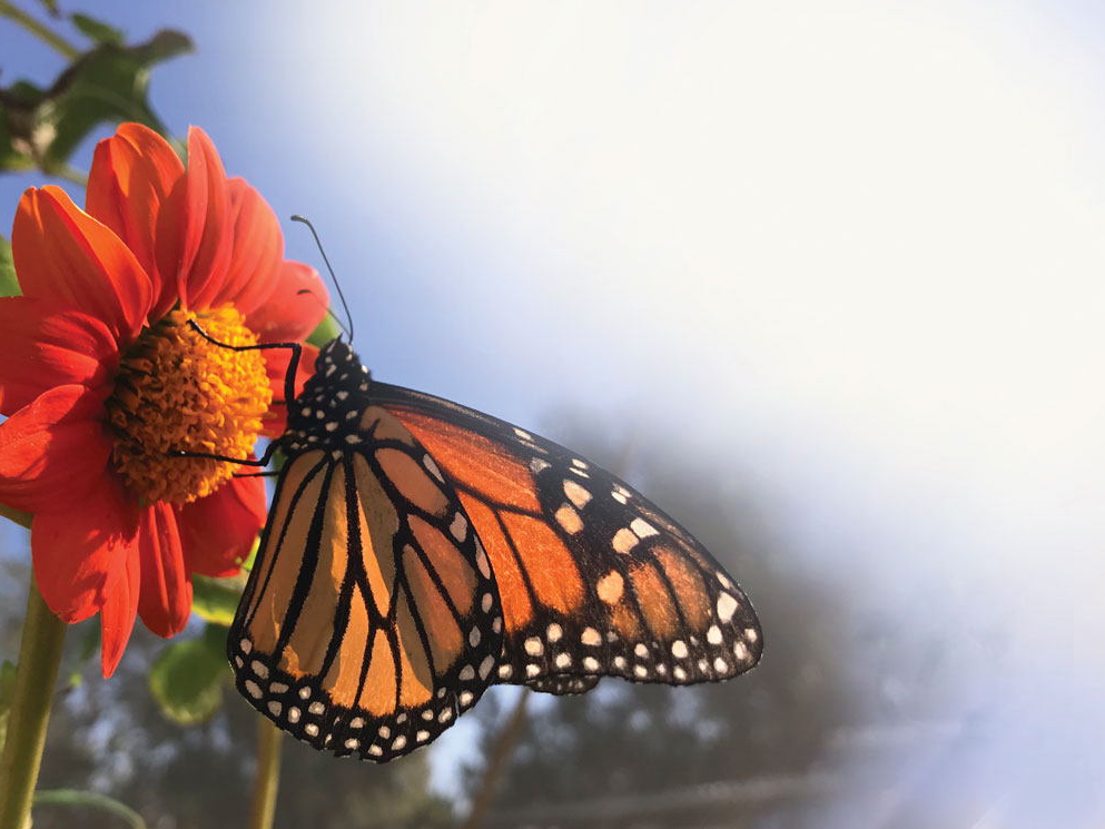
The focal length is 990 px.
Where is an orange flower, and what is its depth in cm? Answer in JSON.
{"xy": [135, 378], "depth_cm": 10.8}
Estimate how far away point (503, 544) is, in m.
0.16
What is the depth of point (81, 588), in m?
0.09
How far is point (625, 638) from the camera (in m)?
0.15
